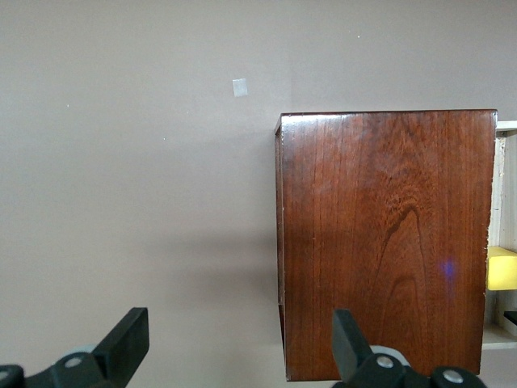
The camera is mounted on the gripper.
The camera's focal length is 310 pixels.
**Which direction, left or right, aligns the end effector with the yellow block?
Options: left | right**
right

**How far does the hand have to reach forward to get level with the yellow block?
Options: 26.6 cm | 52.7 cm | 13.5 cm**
26.6 cm

